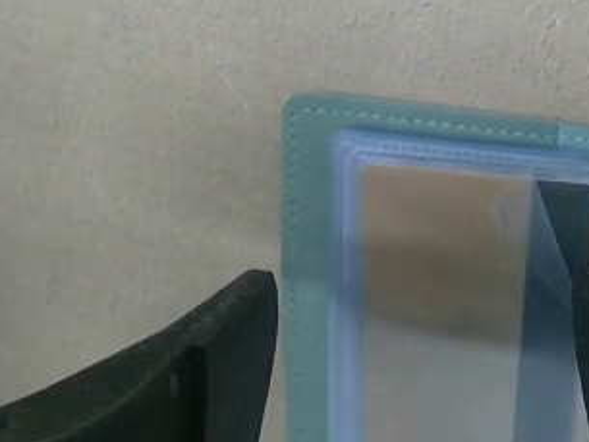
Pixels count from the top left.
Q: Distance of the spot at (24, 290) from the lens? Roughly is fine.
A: Roughly 226 mm
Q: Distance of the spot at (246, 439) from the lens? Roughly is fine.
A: Roughly 129 mm
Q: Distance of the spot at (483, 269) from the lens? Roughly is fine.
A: Roughly 159 mm
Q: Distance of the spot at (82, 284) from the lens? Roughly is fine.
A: Roughly 217 mm
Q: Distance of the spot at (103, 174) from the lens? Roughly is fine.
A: Roughly 199 mm
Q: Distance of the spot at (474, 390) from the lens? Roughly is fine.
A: Roughly 171 mm
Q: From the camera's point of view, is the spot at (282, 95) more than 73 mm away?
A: Yes
